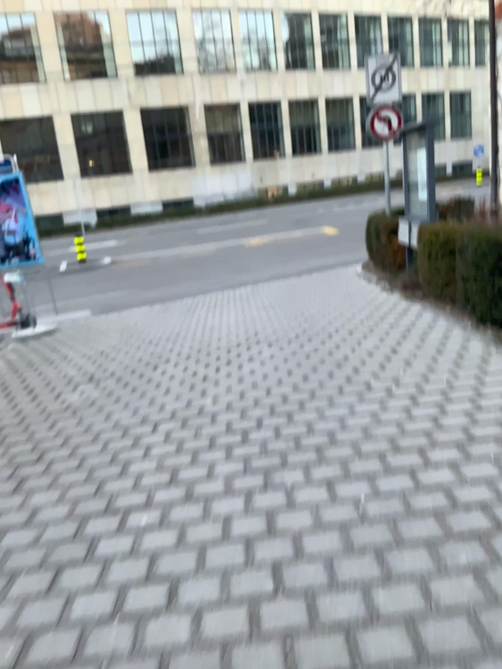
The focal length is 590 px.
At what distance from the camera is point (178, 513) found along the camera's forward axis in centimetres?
282

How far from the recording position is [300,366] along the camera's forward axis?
4.92 m

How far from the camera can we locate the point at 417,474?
9.47 feet

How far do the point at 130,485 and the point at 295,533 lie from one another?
1.07 metres

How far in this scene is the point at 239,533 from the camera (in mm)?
2581

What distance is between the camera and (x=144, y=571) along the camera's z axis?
2.39m

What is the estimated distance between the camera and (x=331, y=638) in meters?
1.90

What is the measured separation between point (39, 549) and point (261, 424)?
156 cm

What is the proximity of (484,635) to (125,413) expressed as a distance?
10.1ft

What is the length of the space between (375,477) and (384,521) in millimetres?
404

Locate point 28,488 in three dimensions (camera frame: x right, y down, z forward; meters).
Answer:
(-1.26, 0.87, 3.36)

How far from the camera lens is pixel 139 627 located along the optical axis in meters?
2.06

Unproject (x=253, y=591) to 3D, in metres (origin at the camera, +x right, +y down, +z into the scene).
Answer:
(0.01, 0.94, 2.18)

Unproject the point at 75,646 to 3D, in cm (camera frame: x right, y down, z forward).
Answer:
(-59, 106, 201)

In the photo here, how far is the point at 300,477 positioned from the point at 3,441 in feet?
7.71

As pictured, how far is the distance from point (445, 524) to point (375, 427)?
110 cm

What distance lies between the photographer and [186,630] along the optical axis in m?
2.01

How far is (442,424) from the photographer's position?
3443 millimetres
